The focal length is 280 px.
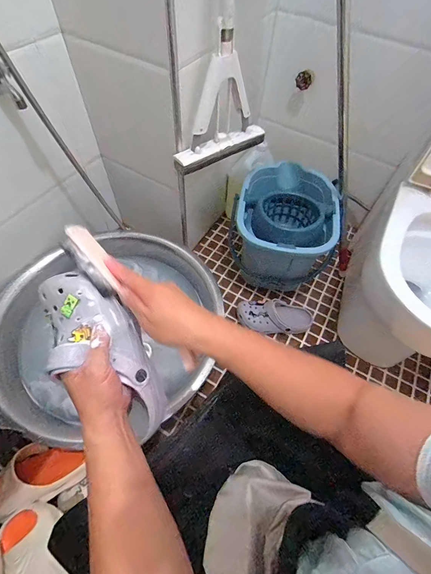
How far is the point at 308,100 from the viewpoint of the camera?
2.964ft

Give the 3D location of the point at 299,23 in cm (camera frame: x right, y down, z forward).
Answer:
(23.6, -73.6, 76.6)

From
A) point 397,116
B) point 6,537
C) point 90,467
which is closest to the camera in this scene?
point 90,467

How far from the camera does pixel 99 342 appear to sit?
0.333 m

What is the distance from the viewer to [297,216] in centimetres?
84.9

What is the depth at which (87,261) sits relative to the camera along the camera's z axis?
13.44 inches

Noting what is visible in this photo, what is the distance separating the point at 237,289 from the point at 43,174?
2.228 feet

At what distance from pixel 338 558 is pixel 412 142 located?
1.014m

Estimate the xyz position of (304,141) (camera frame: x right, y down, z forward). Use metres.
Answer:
(0.329, -0.537, 1.017)

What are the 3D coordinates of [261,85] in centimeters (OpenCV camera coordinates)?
(15.9, -70.4, 96.3)

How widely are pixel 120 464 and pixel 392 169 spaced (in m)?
1.154

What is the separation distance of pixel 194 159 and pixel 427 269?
703 millimetres

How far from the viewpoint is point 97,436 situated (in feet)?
1.014

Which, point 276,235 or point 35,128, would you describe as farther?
point 276,235

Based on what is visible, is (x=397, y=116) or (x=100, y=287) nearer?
(x=100, y=287)

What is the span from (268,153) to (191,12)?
55.0 cm

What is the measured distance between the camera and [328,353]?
2.913ft

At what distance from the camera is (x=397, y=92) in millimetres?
827

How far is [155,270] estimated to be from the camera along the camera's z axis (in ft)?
3.083

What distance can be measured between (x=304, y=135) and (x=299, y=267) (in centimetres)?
47.9

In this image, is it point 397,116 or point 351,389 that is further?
point 397,116

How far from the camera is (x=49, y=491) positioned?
0.616 meters

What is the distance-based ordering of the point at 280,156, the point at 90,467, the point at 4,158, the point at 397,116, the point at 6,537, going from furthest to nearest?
the point at 280,156, the point at 397,116, the point at 4,158, the point at 6,537, the point at 90,467
